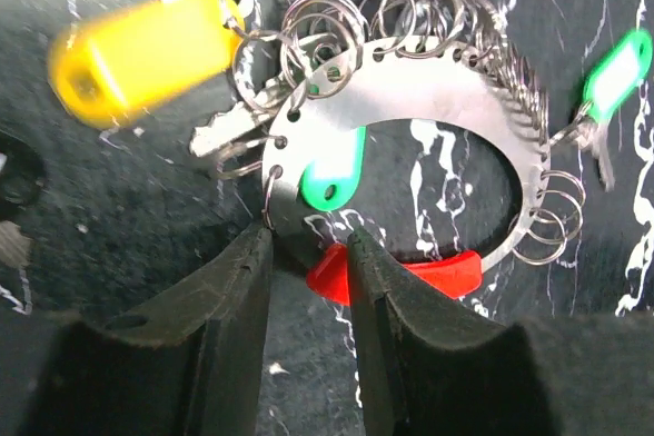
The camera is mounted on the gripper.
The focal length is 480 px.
Between the small green tag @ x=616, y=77 and the red plastic segment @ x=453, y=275, the object the gripper's fingertips would have to travel farther to reach is the small green tag.
Horizontal move in the image needed to bring the red plastic segment to the yellow key: left.
Pushing the yellow key to the red plastic segment moves it, in depth from the camera, farther
The yellow key is the target; the vertical direction the red plastic segment needs to travel in the image is up.
